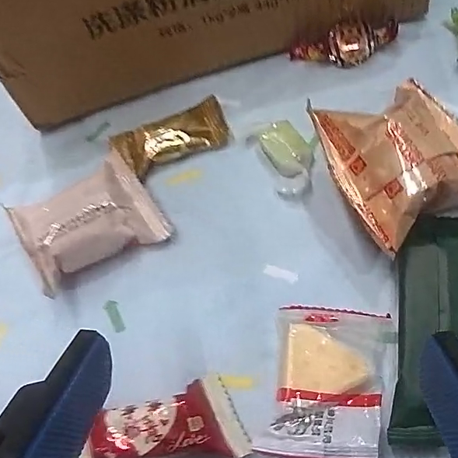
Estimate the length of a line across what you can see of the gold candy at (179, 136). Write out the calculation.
Real span ≈ 5.2 cm
Endpoints: (124, 159), (224, 118)
Apparent span = √((224 − 124)² + (159 − 118)²) = 108 px
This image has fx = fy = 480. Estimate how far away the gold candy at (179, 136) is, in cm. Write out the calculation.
Distance = focal length × real span / apparent span = 480 × 5.2 / 108 = 23.1 cm
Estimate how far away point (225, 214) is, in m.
0.207
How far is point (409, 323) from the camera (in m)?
0.166
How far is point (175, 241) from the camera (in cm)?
20.3
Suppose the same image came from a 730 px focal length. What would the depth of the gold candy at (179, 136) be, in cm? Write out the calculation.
Distance = focal length × real span / apparent span = 730 × 5.2 / 108 = 35.1 cm
